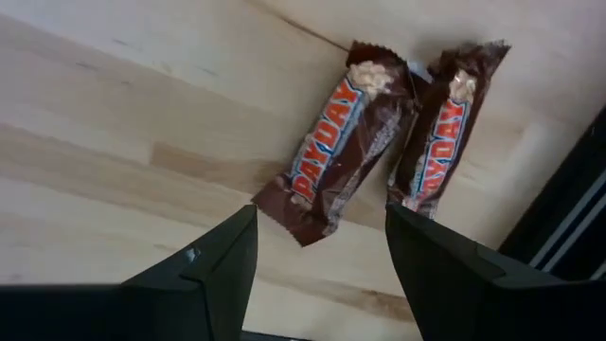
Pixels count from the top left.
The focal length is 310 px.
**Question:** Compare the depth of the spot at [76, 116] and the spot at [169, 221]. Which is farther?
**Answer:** the spot at [169, 221]

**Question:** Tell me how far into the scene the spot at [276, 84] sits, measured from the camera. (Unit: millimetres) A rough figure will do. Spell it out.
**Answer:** one hundred forty-five millimetres

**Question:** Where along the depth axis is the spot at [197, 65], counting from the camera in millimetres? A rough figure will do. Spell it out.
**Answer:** one hundred thirty-seven millimetres

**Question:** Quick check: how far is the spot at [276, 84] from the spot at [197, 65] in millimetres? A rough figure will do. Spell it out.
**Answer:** thirty-six millimetres

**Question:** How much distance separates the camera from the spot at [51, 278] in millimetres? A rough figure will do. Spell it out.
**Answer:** one hundred seventy-four millimetres

